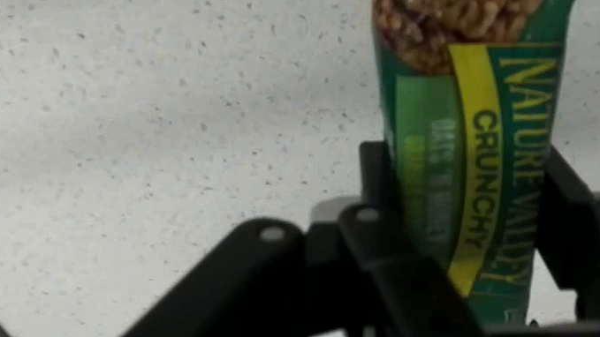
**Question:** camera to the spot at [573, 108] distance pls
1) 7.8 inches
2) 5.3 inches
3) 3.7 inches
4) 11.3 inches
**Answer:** 4

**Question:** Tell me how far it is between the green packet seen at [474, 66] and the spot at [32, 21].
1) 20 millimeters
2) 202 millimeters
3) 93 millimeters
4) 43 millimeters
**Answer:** 2

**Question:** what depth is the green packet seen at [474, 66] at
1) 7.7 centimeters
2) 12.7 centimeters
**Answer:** 2

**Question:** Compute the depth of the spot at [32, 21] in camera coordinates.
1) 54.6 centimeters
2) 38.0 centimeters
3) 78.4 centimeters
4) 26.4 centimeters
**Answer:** 4

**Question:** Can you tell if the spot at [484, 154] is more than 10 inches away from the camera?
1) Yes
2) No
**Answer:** 2

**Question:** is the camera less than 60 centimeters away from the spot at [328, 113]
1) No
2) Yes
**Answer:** 2

